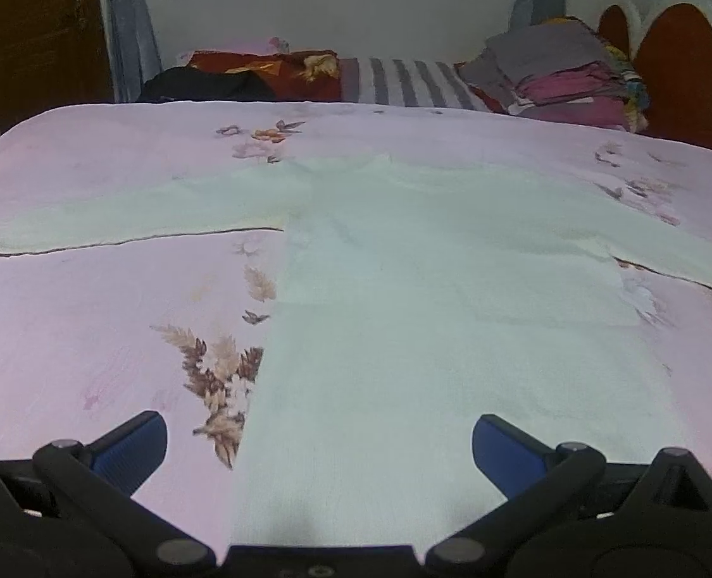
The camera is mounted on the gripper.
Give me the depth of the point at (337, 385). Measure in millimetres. About 346 mm.
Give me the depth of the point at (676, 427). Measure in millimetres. About 321 mm.
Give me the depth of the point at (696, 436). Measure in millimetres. About 315 mm.
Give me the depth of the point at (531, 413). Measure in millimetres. About 332 mm.
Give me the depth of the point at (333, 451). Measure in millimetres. About 304 mm.
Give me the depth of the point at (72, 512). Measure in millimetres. About 64 mm.
